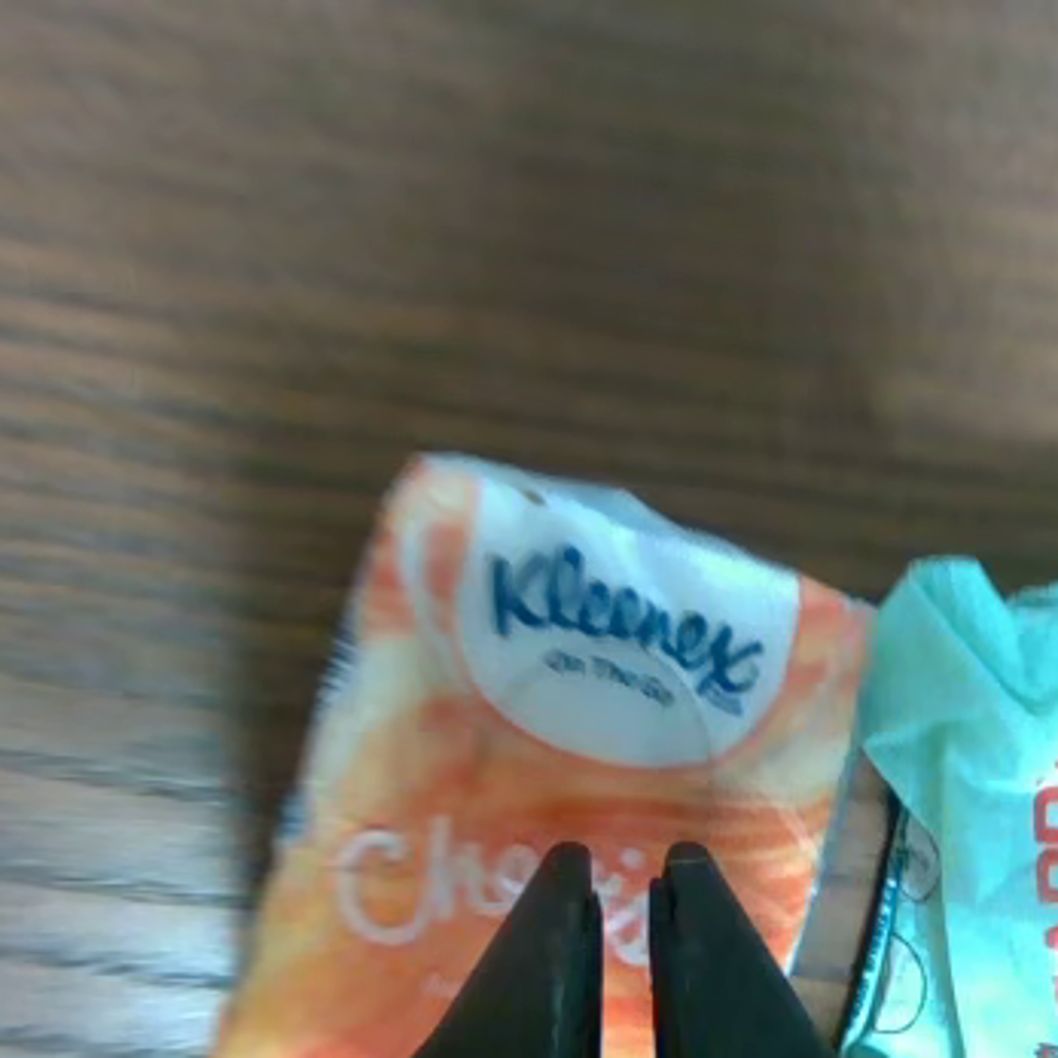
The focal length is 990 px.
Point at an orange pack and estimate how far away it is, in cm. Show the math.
Location: (593, 687)
Endpoints: (306, 759), (802, 910)
Size in pixels = √((802 − 306)² + (910 − 759)²) = 518 px
True size ≈ 5.5 cm
Depth = focal length × true size ÷ size in pixels = 990 × 5.5 ÷ 518 = 10.5 cm
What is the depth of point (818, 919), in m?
0.134
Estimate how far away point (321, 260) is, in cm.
12.1
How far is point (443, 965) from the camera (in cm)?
9.9
